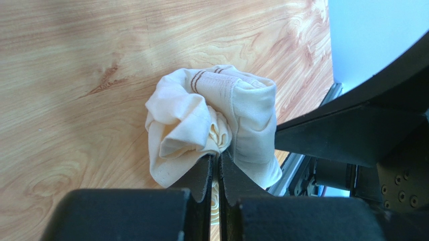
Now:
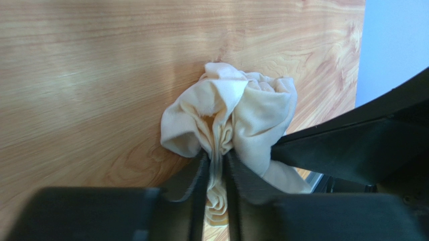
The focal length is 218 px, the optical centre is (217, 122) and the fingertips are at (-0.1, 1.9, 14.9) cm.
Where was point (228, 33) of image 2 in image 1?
[122, 33]
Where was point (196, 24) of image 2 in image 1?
[65, 31]
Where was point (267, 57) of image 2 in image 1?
[192, 50]
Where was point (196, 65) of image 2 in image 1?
[78, 78]
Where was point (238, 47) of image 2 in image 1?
[142, 46]
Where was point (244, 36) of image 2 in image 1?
[149, 33]
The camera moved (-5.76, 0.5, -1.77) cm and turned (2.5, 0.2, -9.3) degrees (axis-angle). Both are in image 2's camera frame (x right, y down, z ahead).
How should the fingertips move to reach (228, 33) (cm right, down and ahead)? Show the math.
Same point in image 1: (122, 33)
Lens distortion: small
Without the rotation = (122, 33) rotated by (-2.5, -0.2, 9.3) degrees = (137, 30)
Disparity in x = 137 − 228 = -91 px
Pixels from centre = 137 − 217 = -80 px
Depth = (focal length × move right − pixels from centre × move ahead) / disparity = (218 × (-5.76) − (-80) × (-1.77)) / (-91) = (-1255.68 − 141.6) / (-91) = -1397.28 / (-91) = 15.4 cm
Right of the camera = (x − centre x) × depth / focal length = (228 − 217) × 15.4 / 218 = 0.8 cm
Down from the camera = (y − centre y) × depth / focal length = (33 − 122) × 15.4 / 218 = -6.3 cm
Offset = (right, down, depth) − fingertips = (0.8, -6.3, 15.4) − (-0.1, 1.9, 14.9) = (0.9, -8.2, 0.5) cm
If I closed now, would that point be between the fingertips? no
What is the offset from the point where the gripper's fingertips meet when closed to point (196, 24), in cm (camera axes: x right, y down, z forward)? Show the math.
Same point in image 1: (65, 31)
Lens distortion: small
Without the rotation = (65, 31) rotated by (-2.5, -0.2, 9.3) degrees = (82, 19)
Disparity in x = 82 − 196 = -114 px
Pixels from centre = 82 − 217 = -135 px
Depth = (focal length × move right − pixels from centre × move ahead) / disparity = (218 × (-5.76) − (-135) × (-1.77)) / (-114) = (-1255.68 − 238.95) / (-114) = -1494.63 / (-114) = 13.1 cm
Right of the camera = (x − centre x) × depth / focal length = (196 − 217) × 13.1 / 218 = -1.3 cm
Down from the camera = (y − centre y) × depth / focal length = (24 − 122) × 13.1 / 218 = -5.9 cm
Offset = (right, down, depth) − fingertips = (-1.3, -5.9, 13.1) − (-0.1, 1.9, 14.9) = (-1.2, -7.8, -1.8) cm
If I closed now, would that point be between the fingertips? no
